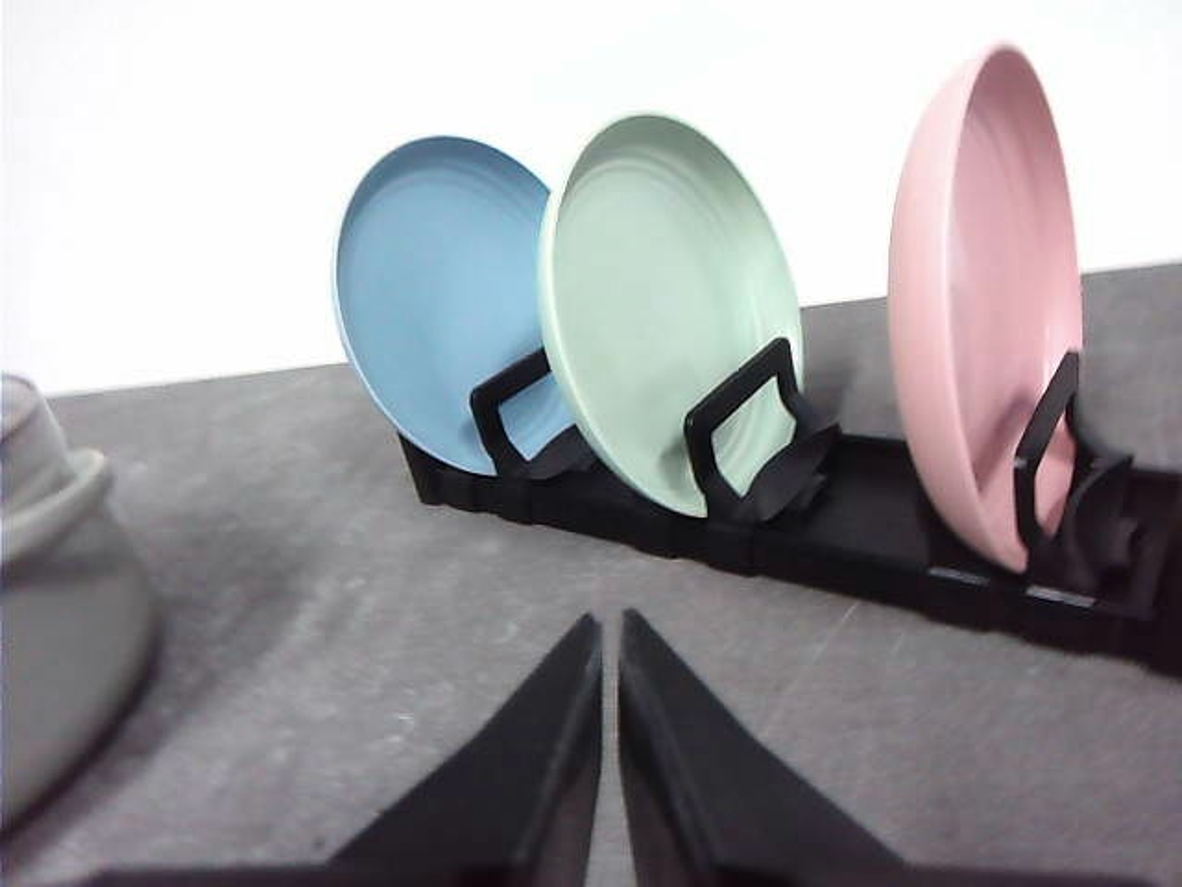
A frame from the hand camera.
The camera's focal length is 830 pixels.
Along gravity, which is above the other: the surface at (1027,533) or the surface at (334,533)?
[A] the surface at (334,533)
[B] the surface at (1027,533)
B

